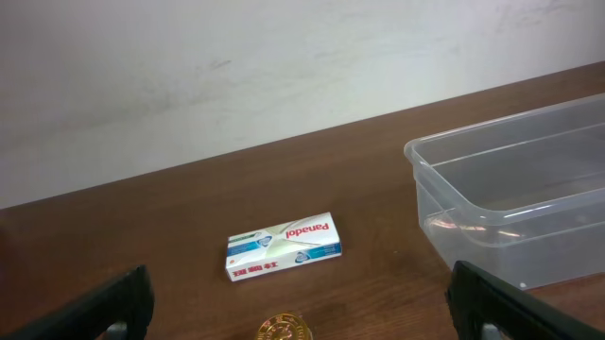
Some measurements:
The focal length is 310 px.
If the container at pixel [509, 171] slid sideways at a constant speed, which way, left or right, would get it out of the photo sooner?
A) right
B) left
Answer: A)
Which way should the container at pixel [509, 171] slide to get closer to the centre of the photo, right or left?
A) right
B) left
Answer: B)
